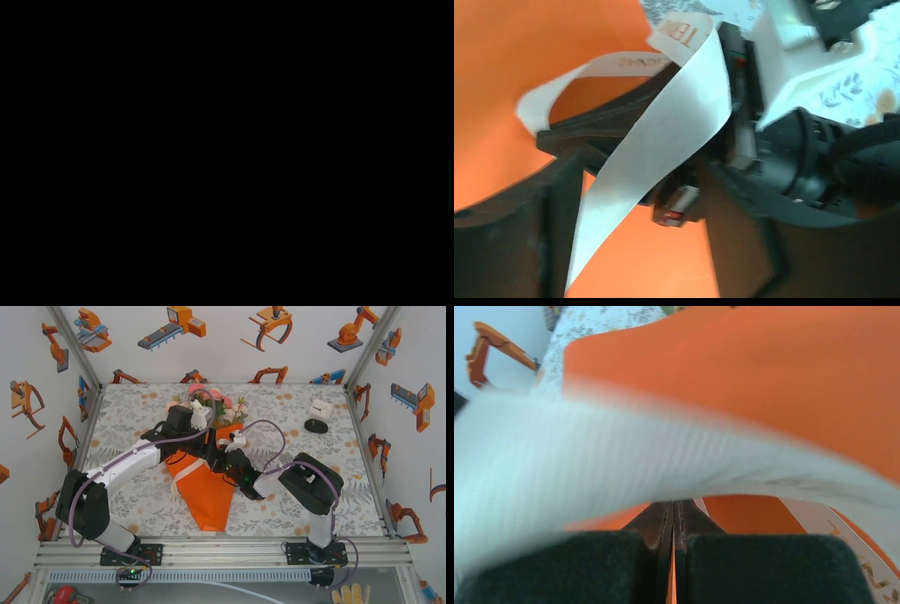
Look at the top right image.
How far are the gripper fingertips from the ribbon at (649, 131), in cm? ~1.5cm.
